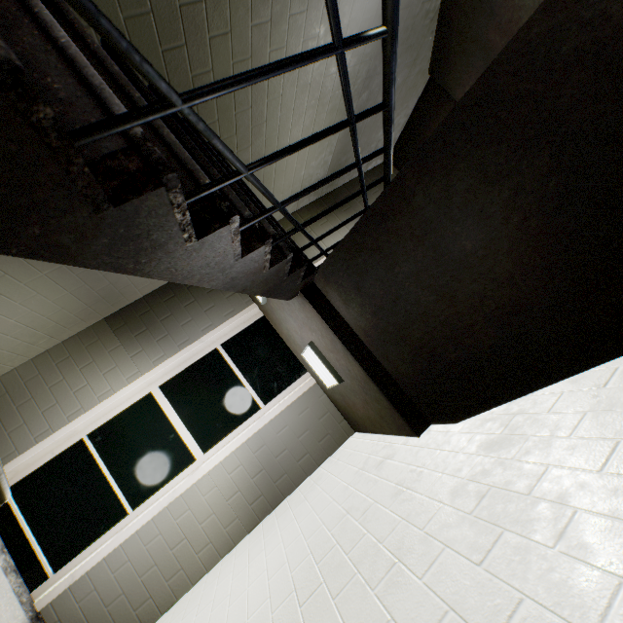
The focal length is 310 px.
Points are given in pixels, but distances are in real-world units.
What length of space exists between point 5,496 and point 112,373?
2.03m

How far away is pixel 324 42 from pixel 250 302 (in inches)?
111

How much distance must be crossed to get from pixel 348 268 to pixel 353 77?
7.71 ft

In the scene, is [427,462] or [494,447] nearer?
[494,447]

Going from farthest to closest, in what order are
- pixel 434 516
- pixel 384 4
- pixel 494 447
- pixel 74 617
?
1. pixel 74 617
2. pixel 494 447
3. pixel 434 516
4. pixel 384 4

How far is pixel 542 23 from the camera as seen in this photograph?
136cm

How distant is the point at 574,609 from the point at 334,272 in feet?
6.43

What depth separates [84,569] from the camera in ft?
9.82

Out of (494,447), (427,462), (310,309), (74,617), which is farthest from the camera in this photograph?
(74,617)

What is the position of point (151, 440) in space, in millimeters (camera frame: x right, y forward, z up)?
(-1867, 3633, -1504)

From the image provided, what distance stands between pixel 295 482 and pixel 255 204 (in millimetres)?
3056

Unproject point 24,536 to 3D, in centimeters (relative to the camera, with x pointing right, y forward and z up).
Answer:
(-290, 315, -228)

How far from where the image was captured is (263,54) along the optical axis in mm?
2391

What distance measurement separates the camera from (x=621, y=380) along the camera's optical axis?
4.62 feet

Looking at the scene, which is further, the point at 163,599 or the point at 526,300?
the point at 163,599

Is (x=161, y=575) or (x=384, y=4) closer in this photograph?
(x=384, y=4)

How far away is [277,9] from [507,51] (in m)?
1.64

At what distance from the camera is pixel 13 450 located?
3.22 metres

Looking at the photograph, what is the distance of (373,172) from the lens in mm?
5402

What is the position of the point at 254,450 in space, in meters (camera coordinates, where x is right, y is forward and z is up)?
(-0.66, 3.62, -1.61)

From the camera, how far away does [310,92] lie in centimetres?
303

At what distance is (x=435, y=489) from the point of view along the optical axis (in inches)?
66.2

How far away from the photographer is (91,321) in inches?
146
